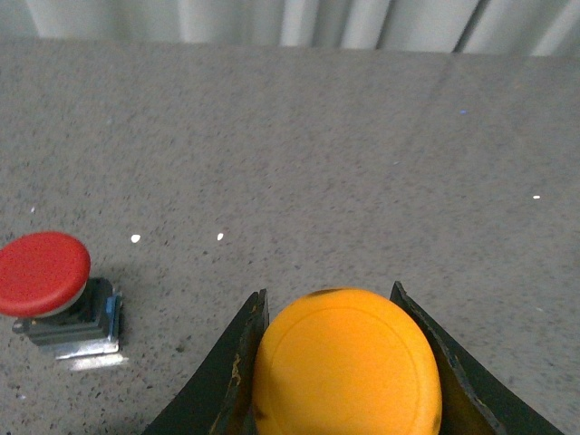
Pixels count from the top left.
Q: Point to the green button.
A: Not found.
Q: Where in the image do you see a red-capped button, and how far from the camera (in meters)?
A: (42, 272), 0.14 metres
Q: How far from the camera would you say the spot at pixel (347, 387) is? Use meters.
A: Roughly 0.07 metres.
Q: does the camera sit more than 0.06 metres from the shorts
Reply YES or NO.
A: No shorts in view.
